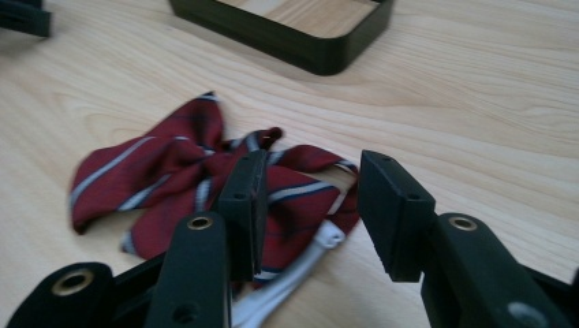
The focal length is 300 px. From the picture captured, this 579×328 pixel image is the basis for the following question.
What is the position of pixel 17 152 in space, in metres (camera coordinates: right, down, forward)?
(-0.184, -0.008, 0.199)

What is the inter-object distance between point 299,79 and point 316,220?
0.397ft

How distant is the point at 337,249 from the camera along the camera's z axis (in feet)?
0.47

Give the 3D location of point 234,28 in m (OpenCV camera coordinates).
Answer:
(-0.044, -0.109, 0.239)

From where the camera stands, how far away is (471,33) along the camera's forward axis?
0.757ft

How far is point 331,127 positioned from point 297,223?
0.258 ft

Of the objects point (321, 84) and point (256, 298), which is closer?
point (256, 298)

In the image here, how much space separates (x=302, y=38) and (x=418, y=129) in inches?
3.77

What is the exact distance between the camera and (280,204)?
134 mm

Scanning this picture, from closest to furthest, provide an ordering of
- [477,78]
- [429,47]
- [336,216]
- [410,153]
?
[336,216]
[410,153]
[477,78]
[429,47]

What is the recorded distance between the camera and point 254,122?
196mm

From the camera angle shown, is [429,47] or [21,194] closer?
[21,194]

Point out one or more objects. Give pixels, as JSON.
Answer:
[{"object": "bow tie", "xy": [178, 170]}]

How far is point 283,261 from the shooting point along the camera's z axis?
128 mm

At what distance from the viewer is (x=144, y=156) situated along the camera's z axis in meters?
0.16

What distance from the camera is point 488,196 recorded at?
15.3 centimetres

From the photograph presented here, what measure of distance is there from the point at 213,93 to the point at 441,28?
7.41 inches

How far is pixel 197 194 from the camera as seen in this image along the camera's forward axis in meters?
0.15
